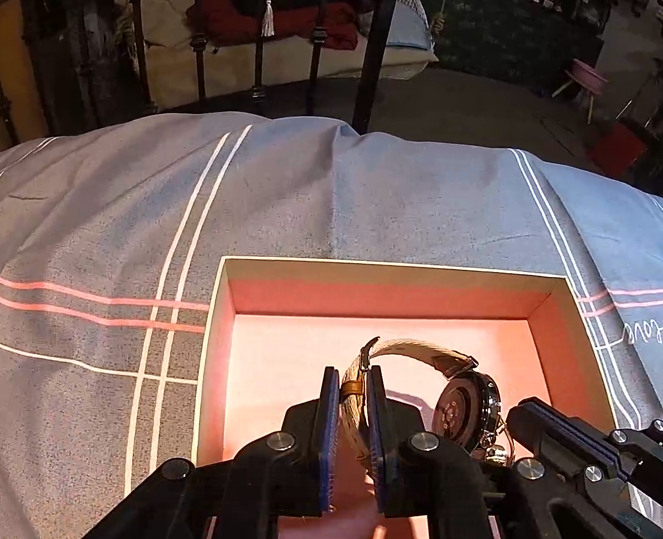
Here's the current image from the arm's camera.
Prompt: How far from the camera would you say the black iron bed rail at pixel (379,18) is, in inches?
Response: 21.0 in

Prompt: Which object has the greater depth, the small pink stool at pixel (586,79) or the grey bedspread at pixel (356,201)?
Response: The small pink stool

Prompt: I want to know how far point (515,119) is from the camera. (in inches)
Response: 63.9 in

